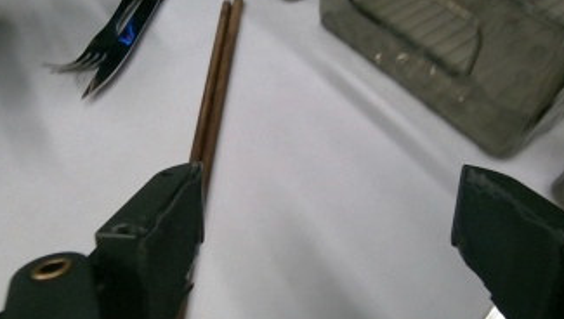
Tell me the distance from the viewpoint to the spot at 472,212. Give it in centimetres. The z-distance from the camera to the spot at 472,212 is 9cm.
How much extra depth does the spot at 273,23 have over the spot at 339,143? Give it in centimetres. Depth-wise, the spot at 273,23 exceeds the spot at 339,143 by 6cm.
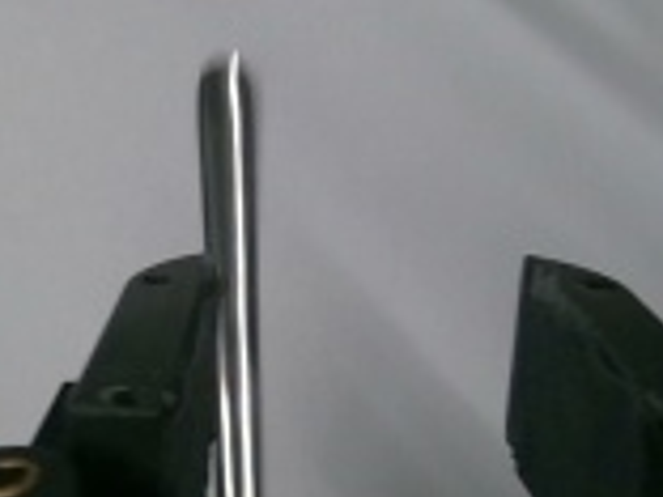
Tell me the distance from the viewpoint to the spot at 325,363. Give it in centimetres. The z-distance from the camera to the spot at 325,363 is 15cm.
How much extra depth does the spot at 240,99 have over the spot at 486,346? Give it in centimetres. Depth-wise, the spot at 240,99 exceeds the spot at 486,346 by 3cm.
